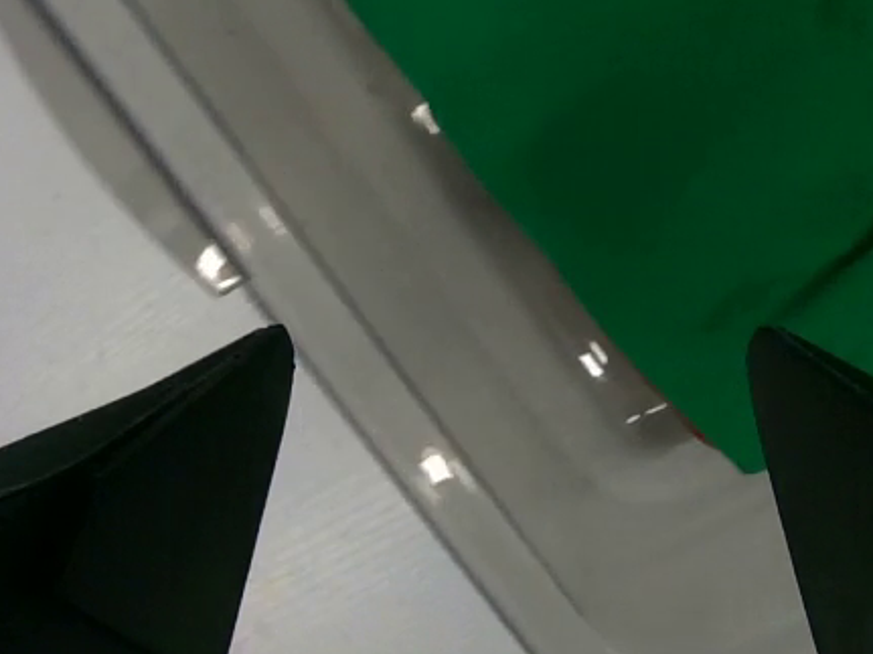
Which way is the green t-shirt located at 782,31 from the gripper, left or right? Right, as far as I can tell.
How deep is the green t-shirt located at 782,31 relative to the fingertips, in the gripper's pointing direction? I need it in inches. 3.5 in in the pointing direction.
